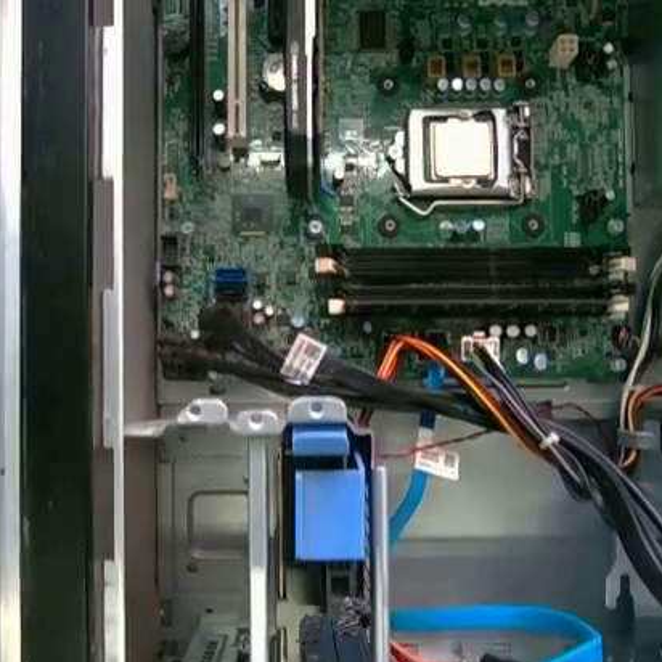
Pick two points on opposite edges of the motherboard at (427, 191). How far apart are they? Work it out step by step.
Real span ≈ 24.2 cm
Edge pixels: (163, 191), (627, 191)
Span in pixels = 627 − 163 = 464 px
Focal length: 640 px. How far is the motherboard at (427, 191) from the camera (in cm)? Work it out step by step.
Depth = focal length × real span / span in pixels = 640 × 24.2 / 464 = 33.4 cm
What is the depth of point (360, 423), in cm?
27.6
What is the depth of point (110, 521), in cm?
17.8
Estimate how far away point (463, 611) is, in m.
0.237
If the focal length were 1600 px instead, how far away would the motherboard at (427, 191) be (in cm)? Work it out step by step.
Depth = focal length × real span / span in pixels = 1600 × 24.2 / 464 = 83.4 cm
